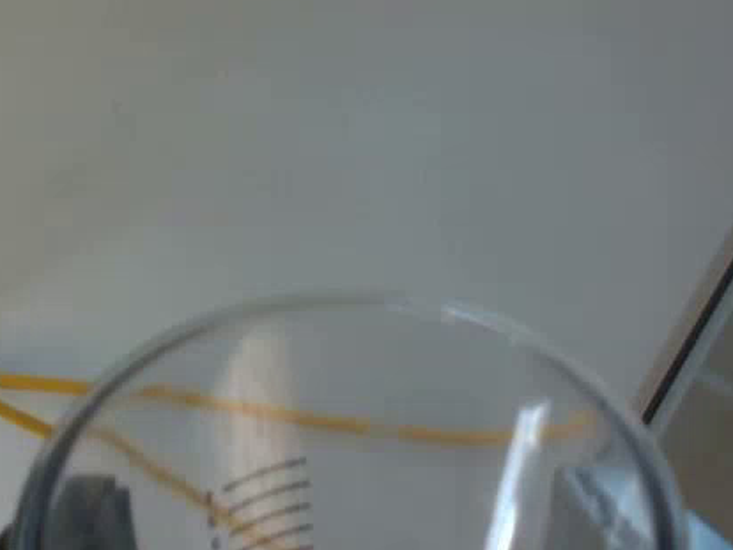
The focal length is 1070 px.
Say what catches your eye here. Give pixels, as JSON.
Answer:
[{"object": "measuring glass", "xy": [344, 547]}]

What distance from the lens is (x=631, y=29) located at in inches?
37.63

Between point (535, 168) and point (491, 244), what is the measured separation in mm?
79

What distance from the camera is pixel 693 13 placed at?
0.961 meters

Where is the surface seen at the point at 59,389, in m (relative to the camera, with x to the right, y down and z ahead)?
(-0.242, 0.091, 0.835)

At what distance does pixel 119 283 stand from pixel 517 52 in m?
0.394

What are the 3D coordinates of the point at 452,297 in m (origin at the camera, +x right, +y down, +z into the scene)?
(0.075, 0.020, 0.939)

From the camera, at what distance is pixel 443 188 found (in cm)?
93.8

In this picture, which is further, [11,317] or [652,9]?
[652,9]

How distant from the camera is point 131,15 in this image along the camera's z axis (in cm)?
79.5

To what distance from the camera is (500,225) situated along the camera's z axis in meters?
0.959

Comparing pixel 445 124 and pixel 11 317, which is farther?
pixel 445 124

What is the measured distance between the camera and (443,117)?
92.9 centimetres

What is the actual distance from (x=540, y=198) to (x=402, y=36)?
196 millimetres

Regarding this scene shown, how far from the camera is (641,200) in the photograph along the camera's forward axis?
38.44 inches

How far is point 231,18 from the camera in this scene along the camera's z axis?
2.718 ft

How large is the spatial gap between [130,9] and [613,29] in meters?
0.420
